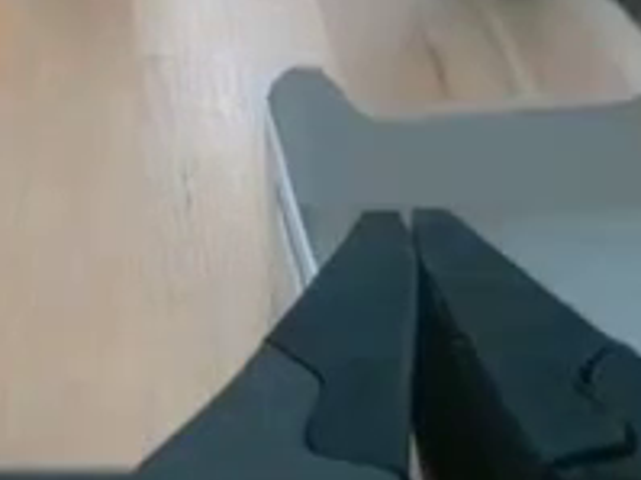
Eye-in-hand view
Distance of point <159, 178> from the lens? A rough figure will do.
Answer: That's 0.42 m.
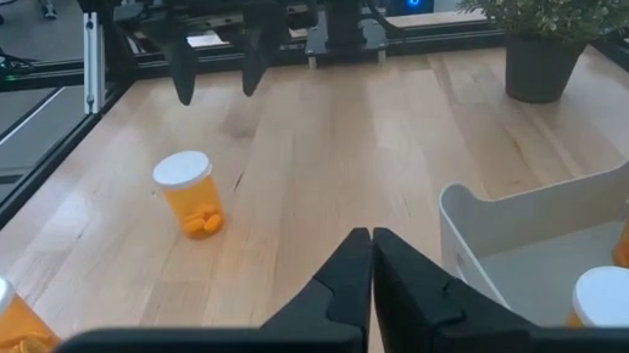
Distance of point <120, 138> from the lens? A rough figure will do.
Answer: That's 0.51 m.
